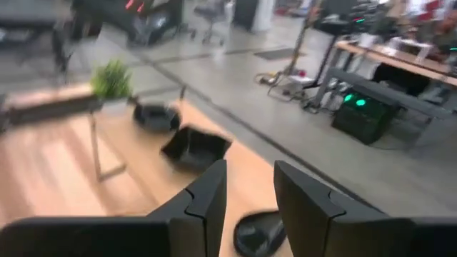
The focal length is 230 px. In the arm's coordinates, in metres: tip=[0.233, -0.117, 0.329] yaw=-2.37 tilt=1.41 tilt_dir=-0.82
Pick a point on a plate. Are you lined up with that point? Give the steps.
Plate: pixel (260, 232)
Spot straight below the gripper: below the image
Gap right in the image ~ 0.050 m
Gap up in the image ~ 0.094 m
Image right, in the arm's axes = (cos(yaw), sin(yaw)) = (cos(-2.37), sin(-2.37)) = (-0.717, -0.697)
Image up, in the arm's axes = (-sin(yaw), cos(yaw)) = (0.697, -0.717)
Move = gap right * image right + gap up * image up = 0.050 * (-0.717, -0.697) + 0.094 * (0.697, -0.717) = (0.030, -0.102) m
Goal = tip + move = (0.233, -0.117) + (0.030, -0.102) = (0.263, -0.219) m
Distance to move = sqrt(0.030**2 + (-0.102)**2) = 0.106 m
Lined up (within 0.02 m)? 0.106 >= 0.02, so no
